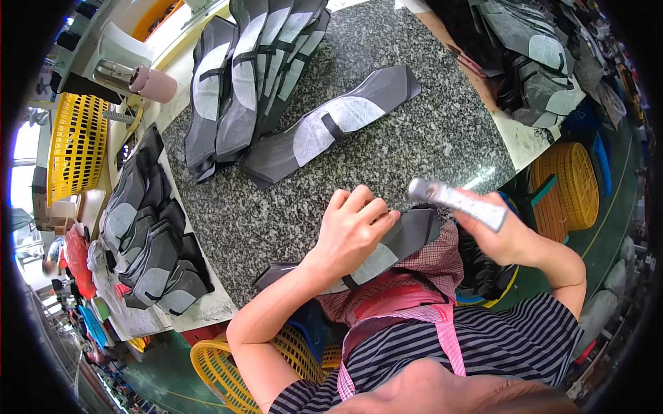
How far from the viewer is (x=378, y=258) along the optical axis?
0.309 m

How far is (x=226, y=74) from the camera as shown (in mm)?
263

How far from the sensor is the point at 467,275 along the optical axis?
2.344ft

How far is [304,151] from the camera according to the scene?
0.307 m

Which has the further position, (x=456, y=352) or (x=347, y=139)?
(x=347, y=139)

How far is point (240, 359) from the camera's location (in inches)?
9.24

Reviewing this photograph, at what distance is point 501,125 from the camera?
0.300 m

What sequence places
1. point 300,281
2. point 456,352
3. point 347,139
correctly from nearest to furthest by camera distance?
1. point 456,352
2. point 300,281
3. point 347,139

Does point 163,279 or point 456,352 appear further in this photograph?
point 163,279

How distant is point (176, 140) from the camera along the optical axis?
1.122ft

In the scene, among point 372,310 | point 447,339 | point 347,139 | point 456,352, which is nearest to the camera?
point 456,352

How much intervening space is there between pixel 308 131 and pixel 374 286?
36.2 cm

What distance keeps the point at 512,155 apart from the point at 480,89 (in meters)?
0.144

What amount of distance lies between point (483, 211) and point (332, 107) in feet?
0.776

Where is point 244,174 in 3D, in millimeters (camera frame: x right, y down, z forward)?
(-159, -47, 331)

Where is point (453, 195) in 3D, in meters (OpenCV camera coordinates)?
(0.109, -0.006, 0.181)

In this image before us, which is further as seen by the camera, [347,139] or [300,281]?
[347,139]

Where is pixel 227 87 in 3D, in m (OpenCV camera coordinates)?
(-0.185, -0.191, 0.280)

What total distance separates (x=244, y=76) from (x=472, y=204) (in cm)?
31.8

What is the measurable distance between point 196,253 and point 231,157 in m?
0.234

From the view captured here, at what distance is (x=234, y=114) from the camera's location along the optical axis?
28.4 centimetres

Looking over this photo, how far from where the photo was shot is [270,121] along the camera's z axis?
12.54 inches

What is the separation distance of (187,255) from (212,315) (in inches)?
6.09
